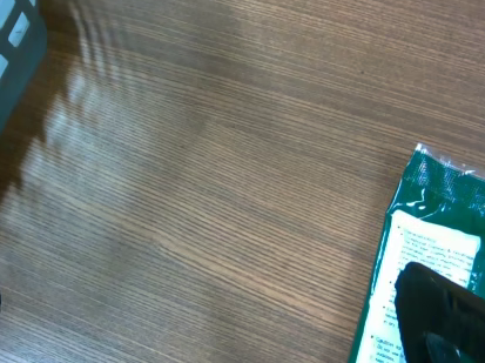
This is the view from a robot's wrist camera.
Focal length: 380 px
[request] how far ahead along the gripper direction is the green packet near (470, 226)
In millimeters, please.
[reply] Approx. 121 mm.
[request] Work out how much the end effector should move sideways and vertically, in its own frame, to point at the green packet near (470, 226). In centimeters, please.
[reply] The gripper should go 16.9 cm right and 7.2 cm down.
